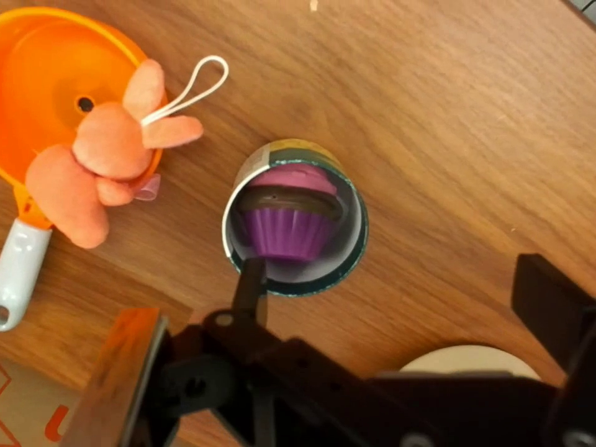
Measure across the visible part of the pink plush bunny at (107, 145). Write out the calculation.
Actual size ~ 4.5 cm
Edges: (83, 118), (152, 197)
Apparent size = sqrt((152 - 83)**2 + (197 - 118)**2) = 105 px
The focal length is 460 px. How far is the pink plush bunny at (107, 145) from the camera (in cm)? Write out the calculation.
Distance = focal length * actual size / apparent size = 460 * 4.5 / 105 = 19.7 cm
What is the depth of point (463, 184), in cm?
26.2
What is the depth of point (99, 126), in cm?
19.6
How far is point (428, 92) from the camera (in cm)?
24.4
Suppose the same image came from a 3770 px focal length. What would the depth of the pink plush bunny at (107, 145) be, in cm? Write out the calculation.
Distance = focal length * actual size / apparent size = 3770 * 4.5 / 105 = 161.6 cm
